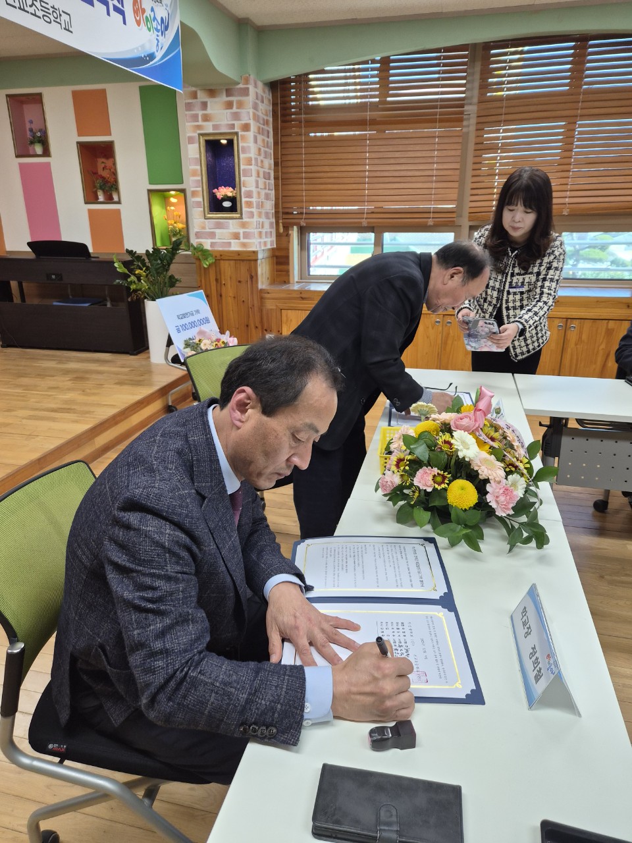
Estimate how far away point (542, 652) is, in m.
0.853
